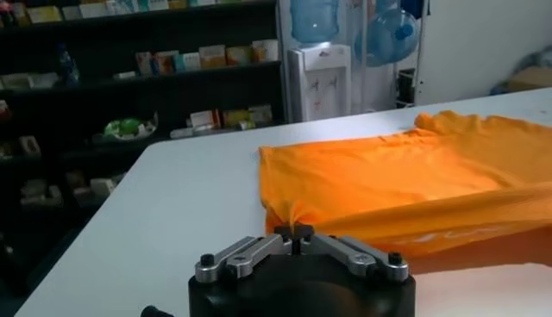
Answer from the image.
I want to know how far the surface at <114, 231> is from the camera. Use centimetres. About 37.7 cm.
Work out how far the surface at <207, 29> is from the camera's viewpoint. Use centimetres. About 171.7 cm.
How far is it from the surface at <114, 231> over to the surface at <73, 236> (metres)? About 1.642 m.
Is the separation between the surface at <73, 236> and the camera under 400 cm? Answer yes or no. Yes.
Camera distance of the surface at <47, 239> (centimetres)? About 160.3 cm.
